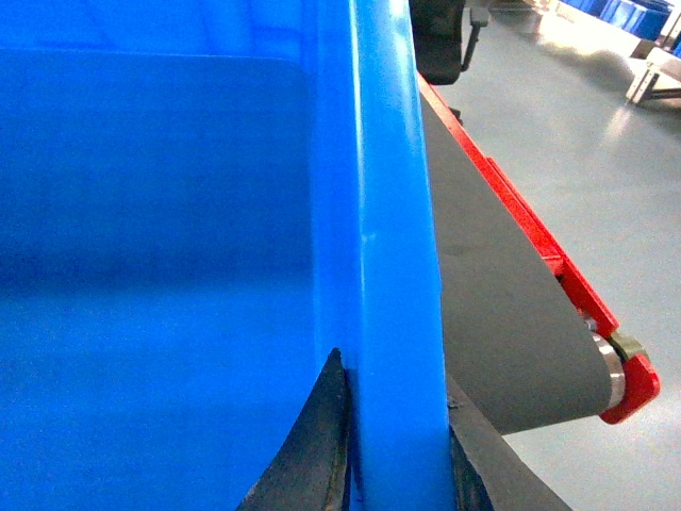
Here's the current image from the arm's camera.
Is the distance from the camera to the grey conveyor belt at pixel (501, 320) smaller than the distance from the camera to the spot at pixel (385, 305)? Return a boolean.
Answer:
False
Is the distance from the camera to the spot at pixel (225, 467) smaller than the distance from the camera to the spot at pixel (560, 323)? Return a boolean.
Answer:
True
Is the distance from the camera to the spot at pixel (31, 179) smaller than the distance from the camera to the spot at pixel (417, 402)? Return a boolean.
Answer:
False
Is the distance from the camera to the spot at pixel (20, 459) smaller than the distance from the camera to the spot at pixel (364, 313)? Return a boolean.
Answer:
False
